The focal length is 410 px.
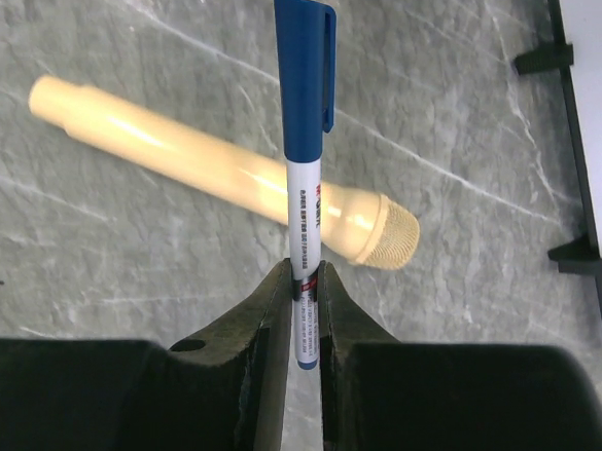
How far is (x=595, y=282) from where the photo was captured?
32.1cm

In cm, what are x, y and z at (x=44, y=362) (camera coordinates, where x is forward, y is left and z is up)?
(3.5, 2.2, -1.2)

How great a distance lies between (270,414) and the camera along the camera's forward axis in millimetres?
93

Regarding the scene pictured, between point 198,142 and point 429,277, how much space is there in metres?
0.19

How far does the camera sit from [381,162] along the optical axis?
27.3 centimetres

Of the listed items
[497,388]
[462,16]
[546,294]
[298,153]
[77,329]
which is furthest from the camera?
[546,294]

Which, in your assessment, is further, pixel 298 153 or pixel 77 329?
pixel 77 329

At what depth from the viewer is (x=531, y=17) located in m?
0.25

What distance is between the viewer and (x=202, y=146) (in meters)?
0.23

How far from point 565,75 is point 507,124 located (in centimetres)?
4.5

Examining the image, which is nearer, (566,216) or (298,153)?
(298,153)

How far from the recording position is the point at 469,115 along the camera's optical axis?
0.27 meters

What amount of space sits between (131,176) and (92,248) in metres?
0.06

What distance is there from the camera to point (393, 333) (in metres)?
0.32

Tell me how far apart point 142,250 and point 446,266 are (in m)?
0.22

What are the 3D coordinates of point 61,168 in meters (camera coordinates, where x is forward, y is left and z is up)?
(0.257, 0.149, 0.035)

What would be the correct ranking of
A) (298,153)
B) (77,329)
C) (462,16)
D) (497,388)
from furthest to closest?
1. (77,329)
2. (462,16)
3. (298,153)
4. (497,388)

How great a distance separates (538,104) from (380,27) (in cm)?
12.4

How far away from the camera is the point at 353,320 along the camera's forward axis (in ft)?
0.30

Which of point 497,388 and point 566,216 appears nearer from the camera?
point 497,388

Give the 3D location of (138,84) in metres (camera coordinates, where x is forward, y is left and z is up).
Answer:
(0.245, 0.097, 0.085)

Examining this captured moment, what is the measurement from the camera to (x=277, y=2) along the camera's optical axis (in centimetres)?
9.1

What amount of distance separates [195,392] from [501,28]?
11.37 inches
